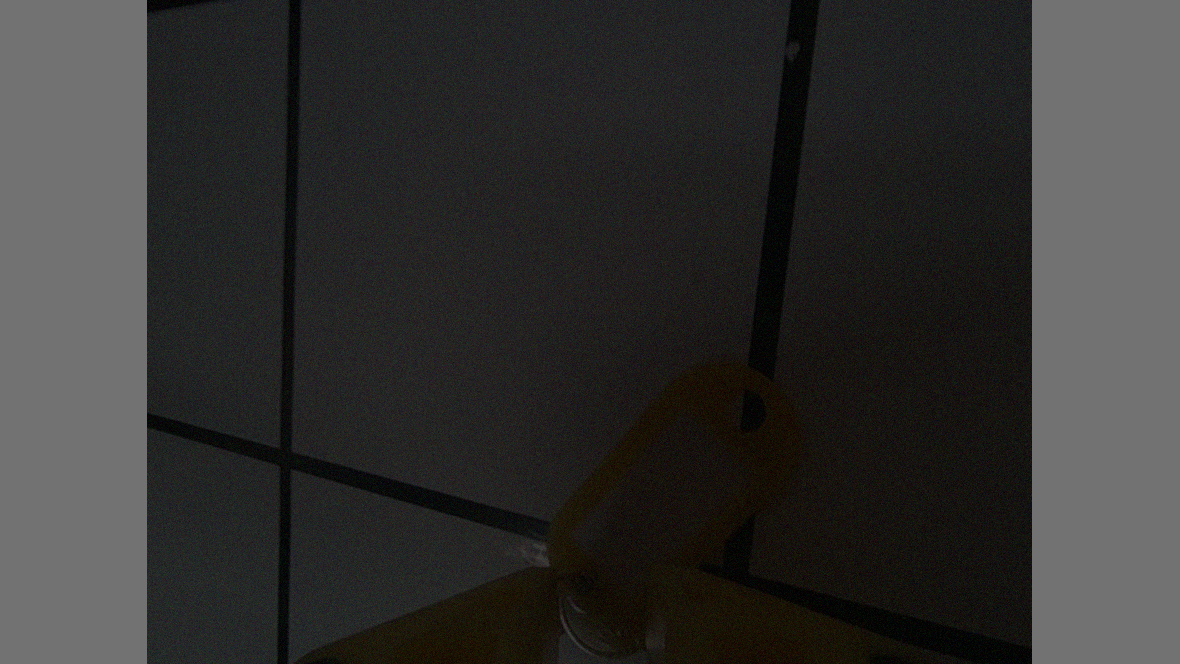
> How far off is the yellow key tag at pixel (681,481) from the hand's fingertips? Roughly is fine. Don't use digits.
Twenty-two millimetres.
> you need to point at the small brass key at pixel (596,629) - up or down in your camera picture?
Down.
